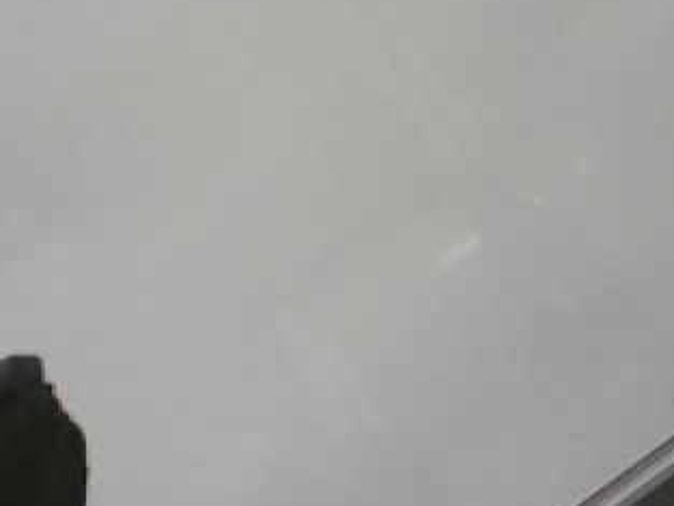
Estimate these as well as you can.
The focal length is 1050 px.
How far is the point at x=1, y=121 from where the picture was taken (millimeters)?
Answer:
The point at x=1, y=121 sits about 298mm away.
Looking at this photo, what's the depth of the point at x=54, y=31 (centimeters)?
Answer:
I'd estimate 29.4cm.
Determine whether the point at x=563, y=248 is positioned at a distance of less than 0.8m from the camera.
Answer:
Yes.
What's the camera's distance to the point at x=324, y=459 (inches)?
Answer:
Maybe 15.1in.
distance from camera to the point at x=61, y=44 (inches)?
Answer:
It's about 11.6in away.
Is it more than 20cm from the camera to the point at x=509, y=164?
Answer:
Yes.
